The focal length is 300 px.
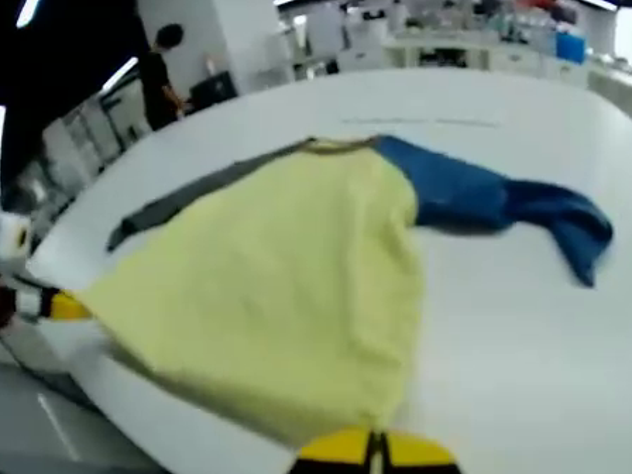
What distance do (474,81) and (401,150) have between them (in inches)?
21.92

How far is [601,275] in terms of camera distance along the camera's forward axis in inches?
6.62

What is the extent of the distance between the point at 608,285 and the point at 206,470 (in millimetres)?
358

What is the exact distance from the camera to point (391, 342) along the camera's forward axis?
0.183 meters

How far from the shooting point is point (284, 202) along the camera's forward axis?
1.190 feet

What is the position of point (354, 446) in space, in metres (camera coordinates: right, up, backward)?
(0.011, -0.073, -0.084)

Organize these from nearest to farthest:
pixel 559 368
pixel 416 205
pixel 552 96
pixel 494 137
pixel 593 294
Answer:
1. pixel 559 368
2. pixel 593 294
3. pixel 416 205
4. pixel 494 137
5. pixel 552 96

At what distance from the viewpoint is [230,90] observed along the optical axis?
97.02 inches

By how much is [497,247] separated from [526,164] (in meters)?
0.185

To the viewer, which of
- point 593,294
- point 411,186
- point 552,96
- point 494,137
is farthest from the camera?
point 552,96

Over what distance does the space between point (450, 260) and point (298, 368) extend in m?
0.151

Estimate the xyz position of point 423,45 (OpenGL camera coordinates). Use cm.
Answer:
(76.7, 163.2, -197.0)

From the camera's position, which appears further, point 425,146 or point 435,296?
point 425,146

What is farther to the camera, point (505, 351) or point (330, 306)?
point (330, 306)

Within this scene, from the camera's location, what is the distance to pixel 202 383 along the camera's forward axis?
0.203 meters

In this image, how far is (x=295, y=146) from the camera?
490 millimetres

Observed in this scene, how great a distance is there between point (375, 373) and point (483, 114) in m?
0.519

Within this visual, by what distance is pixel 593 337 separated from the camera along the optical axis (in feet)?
0.445

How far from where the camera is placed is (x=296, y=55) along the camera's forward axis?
92.76 inches

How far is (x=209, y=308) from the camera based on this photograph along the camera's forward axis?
267 mm

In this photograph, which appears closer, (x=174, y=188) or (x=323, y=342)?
(x=323, y=342)

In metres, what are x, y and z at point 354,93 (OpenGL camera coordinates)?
(0.086, 0.390, -0.731)

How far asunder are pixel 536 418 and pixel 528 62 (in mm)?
2421
